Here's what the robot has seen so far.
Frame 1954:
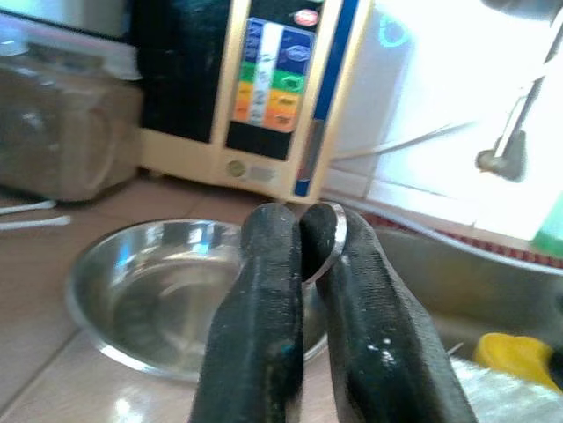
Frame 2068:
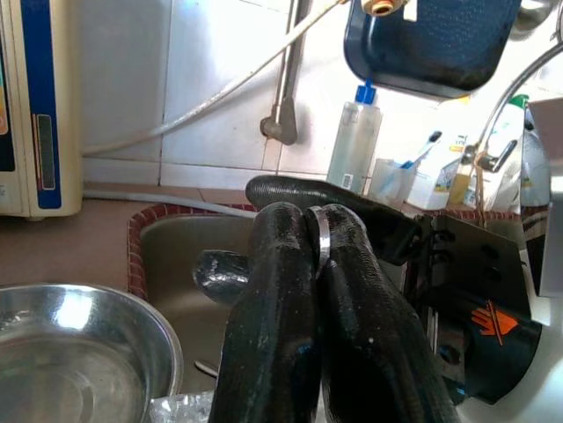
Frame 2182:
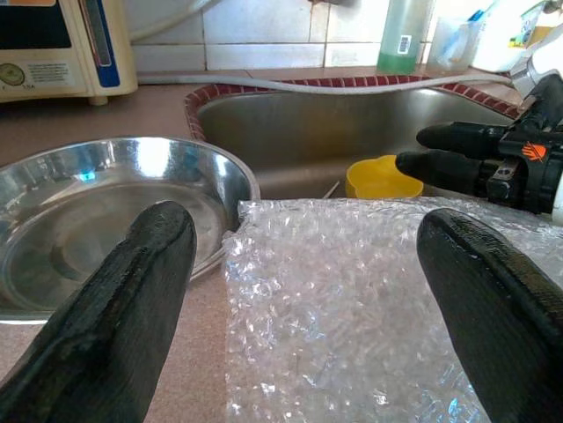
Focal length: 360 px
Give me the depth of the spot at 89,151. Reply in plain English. The z-distance from the camera to the spot at 89,151 is 241 millimeters.
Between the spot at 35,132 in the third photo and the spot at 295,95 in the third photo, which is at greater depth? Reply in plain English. Comparing how far the spot at 35,132 in the third photo and the spot at 295,95 in the third photo are from the camera, the farther is the spot at 295,95 in the third photo.
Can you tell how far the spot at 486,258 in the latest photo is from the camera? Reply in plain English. The spot at 486,258 in the latest photo has a depth from the camera of 72 millimeters.
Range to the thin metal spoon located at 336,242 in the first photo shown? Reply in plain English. The camera sees the thin metal spoon located at 336,242 in the first photo shown at a depth of 78 millimeters.
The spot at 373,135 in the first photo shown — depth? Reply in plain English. Relative to the camera, the spot at 373,135 in the first photo shown sits at a depth of 538 millimeters.
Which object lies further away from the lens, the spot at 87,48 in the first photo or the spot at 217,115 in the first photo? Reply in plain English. Out of the spot at 87,48 in the first photo and the spot at 217,115 in the first photo, the one further from the camera is the spot at 217,115 in the first photo.
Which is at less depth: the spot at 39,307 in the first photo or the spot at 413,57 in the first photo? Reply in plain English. Comparing the spot at 39,307 in the first photo and the spot at 413,57 in the first photo, the smaller distance from the camera belongs to the spot at 39,307 in the first photo.
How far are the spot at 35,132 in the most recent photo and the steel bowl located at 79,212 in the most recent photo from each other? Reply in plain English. The 3D distance between the spot at 35,132 in the most recent photo and the steel bowl located at 79,212 in the most recent photo comes to 149 millimeters.
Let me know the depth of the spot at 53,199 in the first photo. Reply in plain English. In camera coordinates, the spot at 53,199 in the first photo has a depth of 301 millimeters.
